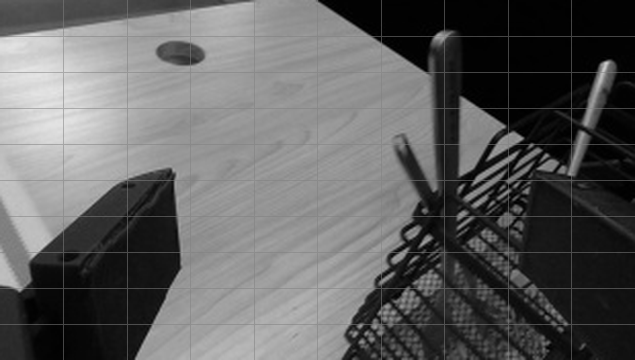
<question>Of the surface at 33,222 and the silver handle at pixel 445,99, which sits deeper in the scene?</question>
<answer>The surface at 33,222</answer>
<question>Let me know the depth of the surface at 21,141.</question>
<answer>Approximately 0.322 m</answer>
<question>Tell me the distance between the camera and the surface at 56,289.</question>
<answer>Approximately 0.062 m</answer>
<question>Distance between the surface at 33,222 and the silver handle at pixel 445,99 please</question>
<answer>Approximately 0.264 m</answer>
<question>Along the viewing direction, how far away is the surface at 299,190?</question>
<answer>Approximately 0.346 m</answer>
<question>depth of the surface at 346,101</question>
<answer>Approximately 0.452 m</answer>
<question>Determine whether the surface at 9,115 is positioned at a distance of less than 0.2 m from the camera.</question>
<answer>No</answer>
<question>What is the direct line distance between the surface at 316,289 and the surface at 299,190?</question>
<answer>Approximately 0.087 m</answer>
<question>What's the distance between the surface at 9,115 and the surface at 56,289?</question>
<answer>Approximately 0.349 m</answer>
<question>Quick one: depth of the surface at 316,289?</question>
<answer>Approximately 0.287 m</answer>
